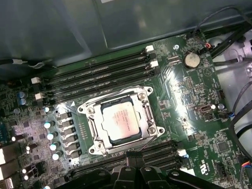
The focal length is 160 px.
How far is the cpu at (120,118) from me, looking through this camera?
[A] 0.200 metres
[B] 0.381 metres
A
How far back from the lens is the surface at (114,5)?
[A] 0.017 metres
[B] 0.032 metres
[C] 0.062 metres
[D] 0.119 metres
D
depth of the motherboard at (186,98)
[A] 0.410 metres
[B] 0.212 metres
B
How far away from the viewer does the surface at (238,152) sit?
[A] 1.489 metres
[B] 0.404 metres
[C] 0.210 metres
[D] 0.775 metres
C
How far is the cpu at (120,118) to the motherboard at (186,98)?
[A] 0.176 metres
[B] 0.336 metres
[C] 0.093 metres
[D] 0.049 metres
C
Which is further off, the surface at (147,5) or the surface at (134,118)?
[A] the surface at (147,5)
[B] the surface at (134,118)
B
